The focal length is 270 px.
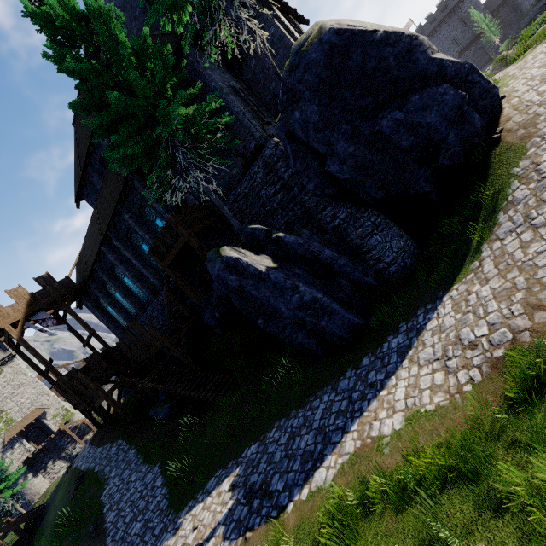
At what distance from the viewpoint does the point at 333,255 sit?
11.1m

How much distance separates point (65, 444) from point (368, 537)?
5714 centimetres

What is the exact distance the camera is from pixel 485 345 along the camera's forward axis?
5617 millimetres

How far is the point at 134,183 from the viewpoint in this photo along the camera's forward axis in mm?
16969

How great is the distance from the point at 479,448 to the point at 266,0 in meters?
18.7

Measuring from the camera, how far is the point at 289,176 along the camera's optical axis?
12227mm

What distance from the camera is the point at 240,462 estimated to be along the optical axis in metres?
9.46

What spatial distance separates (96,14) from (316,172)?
9783mm

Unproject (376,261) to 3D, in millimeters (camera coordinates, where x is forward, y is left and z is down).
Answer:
(11352, -4310, -479)

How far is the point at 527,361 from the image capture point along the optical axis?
484 cm

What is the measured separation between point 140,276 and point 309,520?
68.6 feet

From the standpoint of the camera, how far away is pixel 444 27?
6175 cm

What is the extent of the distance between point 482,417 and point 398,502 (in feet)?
6.80

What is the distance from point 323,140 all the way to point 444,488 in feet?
31.5

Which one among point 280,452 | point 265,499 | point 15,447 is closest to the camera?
point 265,499

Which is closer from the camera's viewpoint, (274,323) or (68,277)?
(274,323)

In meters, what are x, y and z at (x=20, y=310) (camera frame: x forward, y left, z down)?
(21.62, 20.04, 2.94)

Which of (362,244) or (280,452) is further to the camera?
(362,244)

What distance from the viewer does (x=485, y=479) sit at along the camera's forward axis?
405 cm

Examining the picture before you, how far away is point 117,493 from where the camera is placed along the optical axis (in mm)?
13766

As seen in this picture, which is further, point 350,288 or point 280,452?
point 350,288

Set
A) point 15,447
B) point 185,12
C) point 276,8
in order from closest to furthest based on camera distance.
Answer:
point 185,12, point 276,8, point 15,447

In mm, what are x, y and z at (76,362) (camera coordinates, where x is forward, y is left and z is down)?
(51969, 37434, 16971)
